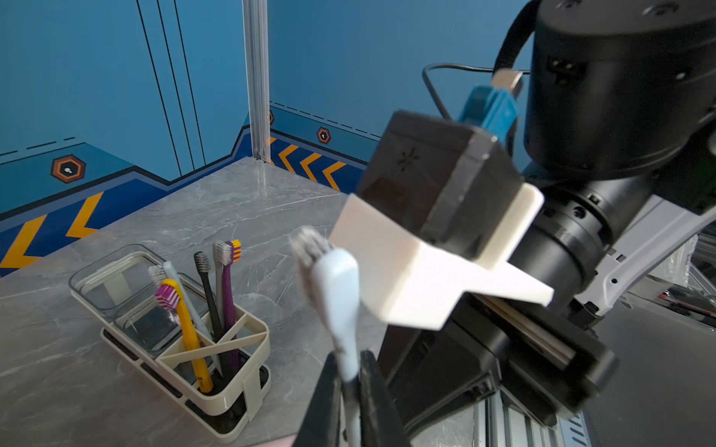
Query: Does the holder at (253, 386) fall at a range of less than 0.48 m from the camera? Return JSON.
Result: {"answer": true}
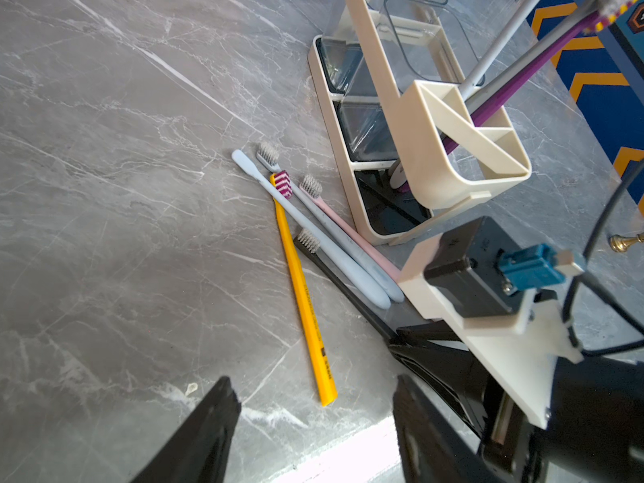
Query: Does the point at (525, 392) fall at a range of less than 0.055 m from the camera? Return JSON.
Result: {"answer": false}
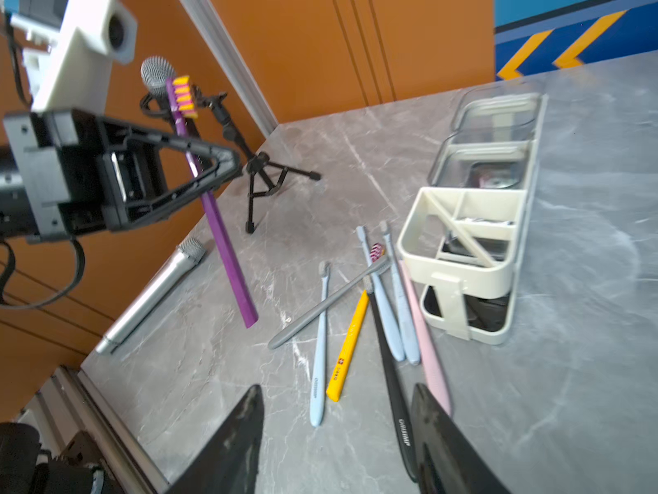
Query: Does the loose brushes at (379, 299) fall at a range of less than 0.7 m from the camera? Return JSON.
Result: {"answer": true}
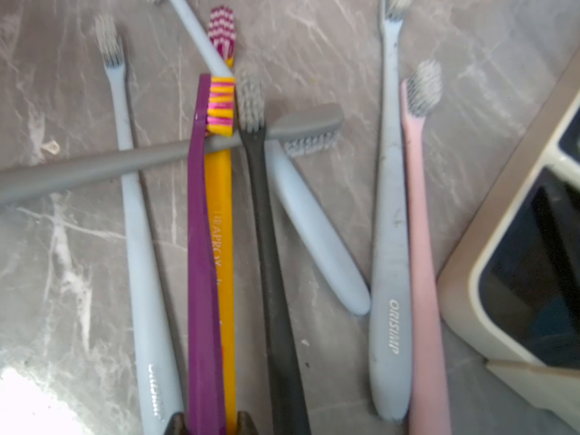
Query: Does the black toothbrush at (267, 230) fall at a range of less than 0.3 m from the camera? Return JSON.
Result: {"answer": true}
